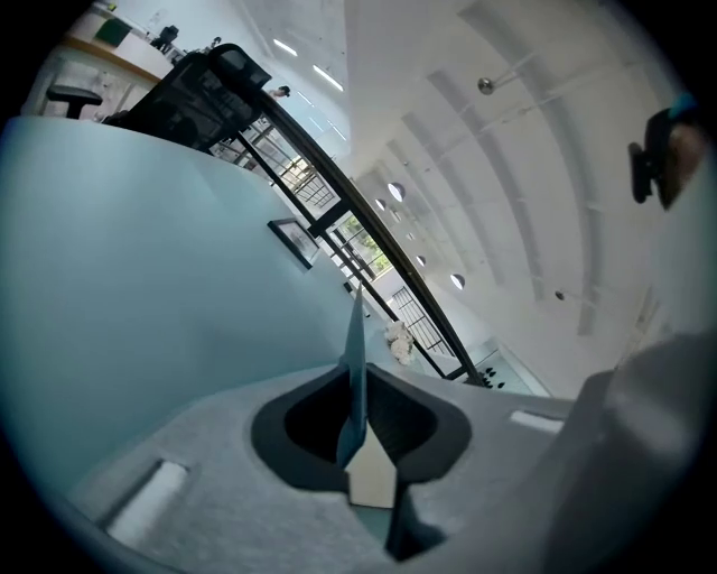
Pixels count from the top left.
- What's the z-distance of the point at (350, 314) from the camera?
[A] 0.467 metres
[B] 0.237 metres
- A
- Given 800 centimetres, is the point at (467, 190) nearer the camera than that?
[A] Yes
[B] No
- A
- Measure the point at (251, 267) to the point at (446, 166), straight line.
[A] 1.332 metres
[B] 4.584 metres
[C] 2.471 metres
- B
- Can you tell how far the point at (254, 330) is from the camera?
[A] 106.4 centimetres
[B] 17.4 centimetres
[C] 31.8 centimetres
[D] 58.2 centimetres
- B
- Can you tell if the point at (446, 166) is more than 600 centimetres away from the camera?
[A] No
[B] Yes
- A
